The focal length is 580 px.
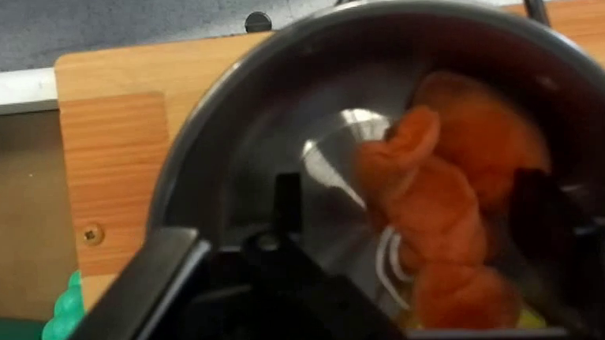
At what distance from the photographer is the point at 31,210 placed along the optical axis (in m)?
0.303

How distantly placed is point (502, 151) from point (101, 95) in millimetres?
136

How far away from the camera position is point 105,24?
76.9 cm

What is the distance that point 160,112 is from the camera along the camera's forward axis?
206 millimetres

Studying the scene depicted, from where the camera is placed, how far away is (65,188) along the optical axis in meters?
0.300

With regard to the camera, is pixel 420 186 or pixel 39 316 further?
pixel 39 316

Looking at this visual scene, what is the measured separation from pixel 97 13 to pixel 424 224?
715 millimetres

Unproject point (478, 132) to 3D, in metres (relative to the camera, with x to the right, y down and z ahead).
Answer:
(0.050, -0.011, 0.164)

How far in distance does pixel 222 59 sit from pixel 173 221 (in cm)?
7.4

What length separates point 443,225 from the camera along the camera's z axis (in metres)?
0.158

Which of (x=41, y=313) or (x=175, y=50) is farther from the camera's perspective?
(x=41, y=313)

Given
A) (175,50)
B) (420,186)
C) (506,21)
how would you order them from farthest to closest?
(175,50)
(420,186)
(506,21)

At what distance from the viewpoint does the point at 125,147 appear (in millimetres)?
207

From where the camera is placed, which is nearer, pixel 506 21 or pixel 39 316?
pixel 506 21

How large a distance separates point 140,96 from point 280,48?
0.081 m

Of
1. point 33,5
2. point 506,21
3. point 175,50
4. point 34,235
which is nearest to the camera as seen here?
point 506,21

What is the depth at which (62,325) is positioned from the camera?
0.284 meters

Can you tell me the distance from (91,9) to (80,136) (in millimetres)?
628

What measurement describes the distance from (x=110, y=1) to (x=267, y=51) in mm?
697

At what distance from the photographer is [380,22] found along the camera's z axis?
14.1 cm

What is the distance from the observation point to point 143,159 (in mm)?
207

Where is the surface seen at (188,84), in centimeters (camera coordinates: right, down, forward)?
(-4.0, -3.0, 20.5)

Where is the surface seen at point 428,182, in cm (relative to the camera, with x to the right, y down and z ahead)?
(3.6, 0.3, 16.2)
